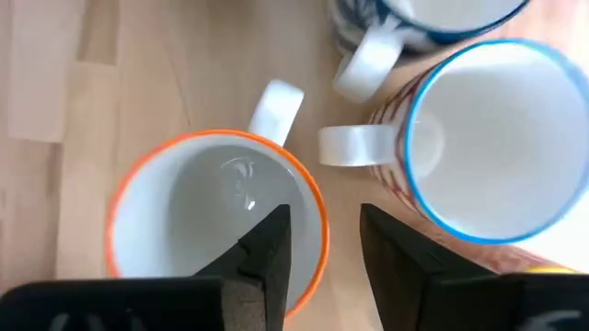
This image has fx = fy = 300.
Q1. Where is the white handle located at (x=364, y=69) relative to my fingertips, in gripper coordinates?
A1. right 0.017 m, up 0.050 m and forward 0.038 m

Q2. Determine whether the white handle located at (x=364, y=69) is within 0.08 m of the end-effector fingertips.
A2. yes

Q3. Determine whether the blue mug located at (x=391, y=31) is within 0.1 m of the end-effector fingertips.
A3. yes

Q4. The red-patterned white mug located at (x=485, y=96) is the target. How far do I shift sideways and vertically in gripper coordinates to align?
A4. right 0.068 m and up 0.039 m

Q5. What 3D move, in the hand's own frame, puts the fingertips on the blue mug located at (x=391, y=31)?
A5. right 0.027 m, up 0.065 m and forward 0.038 m

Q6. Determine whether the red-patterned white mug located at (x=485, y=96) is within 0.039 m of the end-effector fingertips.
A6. no

